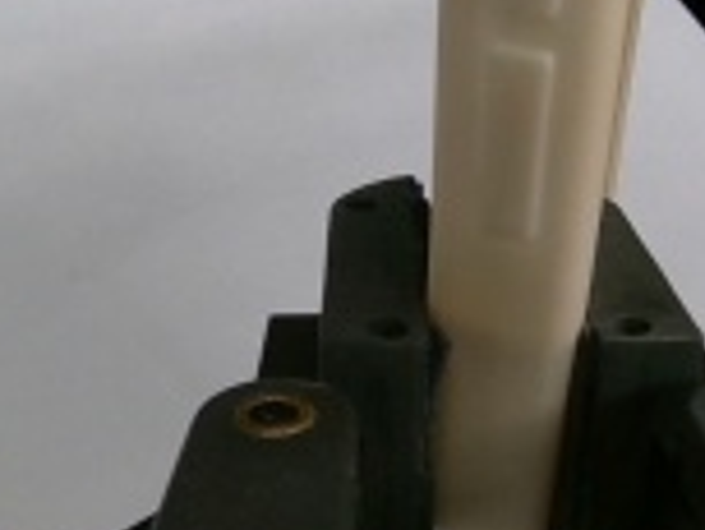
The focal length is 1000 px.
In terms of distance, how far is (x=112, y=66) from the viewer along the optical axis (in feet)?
0.927

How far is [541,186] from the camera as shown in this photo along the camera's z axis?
0.252ft

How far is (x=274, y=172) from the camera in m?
0.294

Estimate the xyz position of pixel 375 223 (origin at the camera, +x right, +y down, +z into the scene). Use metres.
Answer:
(0.003, -0.004, 0.107)

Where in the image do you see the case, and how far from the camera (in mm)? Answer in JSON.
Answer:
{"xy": [513, 288], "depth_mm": 81}

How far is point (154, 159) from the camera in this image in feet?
0.896

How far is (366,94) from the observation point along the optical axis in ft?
1.101

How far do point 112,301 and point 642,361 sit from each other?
178mm

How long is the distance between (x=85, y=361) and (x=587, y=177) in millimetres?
175

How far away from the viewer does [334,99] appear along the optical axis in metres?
0.326

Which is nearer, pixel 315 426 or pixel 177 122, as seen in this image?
pixel 315 426

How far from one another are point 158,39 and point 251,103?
0.107 feet

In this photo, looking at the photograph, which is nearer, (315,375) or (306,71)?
(315,375)

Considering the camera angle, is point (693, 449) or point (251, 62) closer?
point (693, 449)

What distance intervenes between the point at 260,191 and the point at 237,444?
0.216 metres

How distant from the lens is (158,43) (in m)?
0.296

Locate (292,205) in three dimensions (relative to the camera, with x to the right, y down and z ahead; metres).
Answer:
(-0.017, -0.017, 0.290)

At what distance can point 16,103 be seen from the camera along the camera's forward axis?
25.8cm
